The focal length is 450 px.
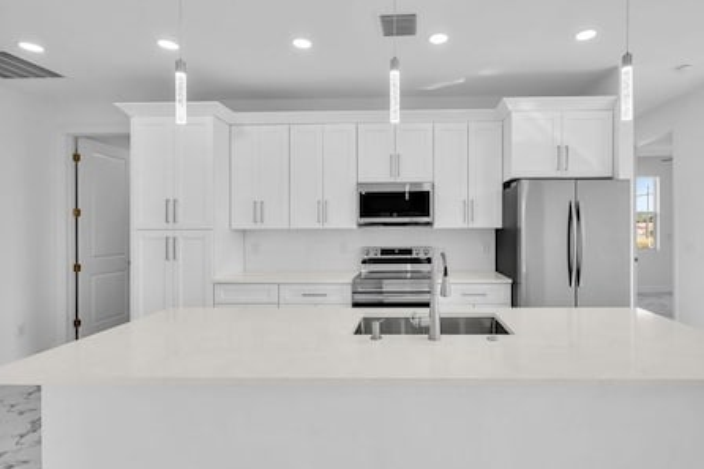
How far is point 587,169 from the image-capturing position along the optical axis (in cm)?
355

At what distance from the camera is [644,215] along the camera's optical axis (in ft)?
26.1

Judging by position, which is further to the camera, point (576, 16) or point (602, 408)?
point (576, 16)

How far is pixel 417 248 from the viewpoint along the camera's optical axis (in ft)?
14.3

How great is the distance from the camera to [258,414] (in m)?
1.73

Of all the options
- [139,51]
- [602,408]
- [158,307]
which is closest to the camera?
[602,408]

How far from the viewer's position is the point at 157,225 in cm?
408

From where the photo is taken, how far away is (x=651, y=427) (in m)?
1.51

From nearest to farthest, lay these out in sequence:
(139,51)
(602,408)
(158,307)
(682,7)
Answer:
(602,408), (682,7), (139,51), (158,307)

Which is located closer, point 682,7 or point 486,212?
point 682,7

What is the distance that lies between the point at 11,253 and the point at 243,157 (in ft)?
7.73

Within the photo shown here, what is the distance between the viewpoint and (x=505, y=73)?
367 centimetres

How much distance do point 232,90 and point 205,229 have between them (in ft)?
4.51

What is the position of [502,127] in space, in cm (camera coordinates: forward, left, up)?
(390, -138, 98)

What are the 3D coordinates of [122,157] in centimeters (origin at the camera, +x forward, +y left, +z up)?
(569, 270, 94)

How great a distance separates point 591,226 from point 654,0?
5.42 feet

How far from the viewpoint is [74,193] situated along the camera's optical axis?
507 centimetres

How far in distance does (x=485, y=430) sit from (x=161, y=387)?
3.93ft

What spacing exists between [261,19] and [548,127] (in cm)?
237

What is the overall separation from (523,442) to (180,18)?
282 cm

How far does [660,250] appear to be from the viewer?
7932mm

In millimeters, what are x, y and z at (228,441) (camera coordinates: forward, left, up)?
(1741, 440, -753)

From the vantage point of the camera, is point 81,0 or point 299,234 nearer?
point 81,0
